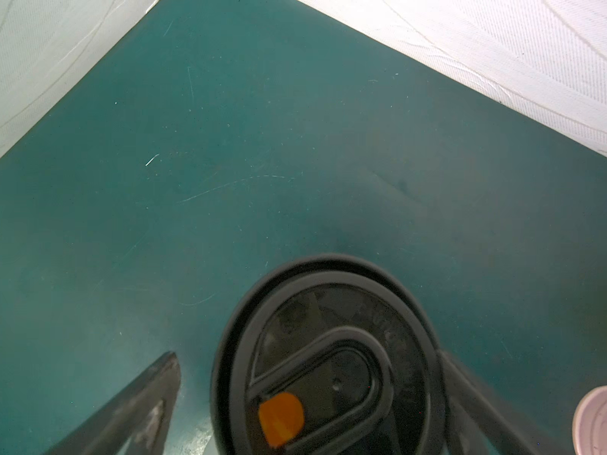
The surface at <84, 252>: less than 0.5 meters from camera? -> yes
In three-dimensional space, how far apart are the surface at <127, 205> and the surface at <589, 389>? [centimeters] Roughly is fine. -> Best guess: 51 centimeters.
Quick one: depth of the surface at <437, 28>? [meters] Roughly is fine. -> 0.31 meters, roughly.
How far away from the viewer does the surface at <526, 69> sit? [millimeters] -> Roughly 292 millimeters from the viewpoint.
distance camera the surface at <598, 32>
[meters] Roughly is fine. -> The camera is 0.24 meters from the surface at <598, 32>.
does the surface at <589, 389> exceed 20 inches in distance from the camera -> no
